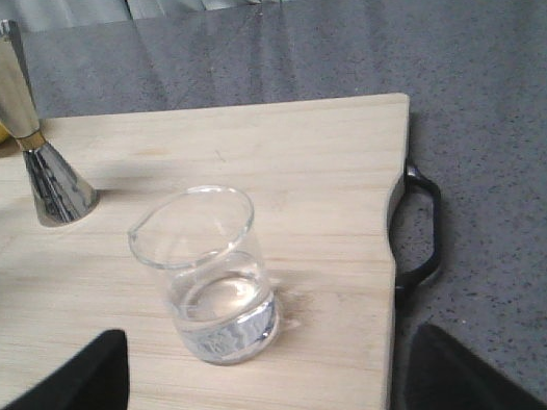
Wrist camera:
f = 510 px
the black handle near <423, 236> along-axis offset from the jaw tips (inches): 6.1
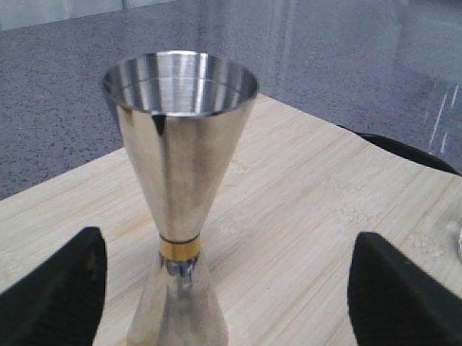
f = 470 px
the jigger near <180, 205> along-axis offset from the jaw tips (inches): 1.2
